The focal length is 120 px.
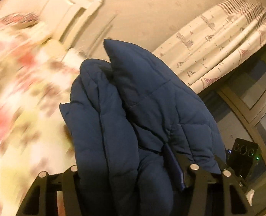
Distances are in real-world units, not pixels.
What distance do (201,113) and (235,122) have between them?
135.6 centimetres

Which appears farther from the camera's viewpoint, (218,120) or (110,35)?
(218,120)

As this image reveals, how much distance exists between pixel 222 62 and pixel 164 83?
732 millimetres

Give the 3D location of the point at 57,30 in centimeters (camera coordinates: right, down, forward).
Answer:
(-62.6, -65.9, 67.5)

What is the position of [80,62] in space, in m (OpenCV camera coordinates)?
(-0.391, -0.347, 0.781)

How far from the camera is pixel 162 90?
0.099m

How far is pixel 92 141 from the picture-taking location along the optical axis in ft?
0.291

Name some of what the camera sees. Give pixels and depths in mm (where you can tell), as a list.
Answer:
- dark blue quilted jacket (154, 104): 98 mm
- floral bedsheet (20, 85)
- curtain (221, 42): 601 mm

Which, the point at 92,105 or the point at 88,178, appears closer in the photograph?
the point at 88,178

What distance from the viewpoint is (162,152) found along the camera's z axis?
102 millimetres

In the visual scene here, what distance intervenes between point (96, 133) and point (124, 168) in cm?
3.7

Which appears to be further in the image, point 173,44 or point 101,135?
point 173,44

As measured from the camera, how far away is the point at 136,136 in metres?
0.104

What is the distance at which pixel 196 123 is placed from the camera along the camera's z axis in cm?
9.7

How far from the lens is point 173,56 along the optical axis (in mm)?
908

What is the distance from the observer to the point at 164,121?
9.7cm

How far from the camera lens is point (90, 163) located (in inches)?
3.03

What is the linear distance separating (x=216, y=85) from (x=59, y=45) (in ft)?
4.533
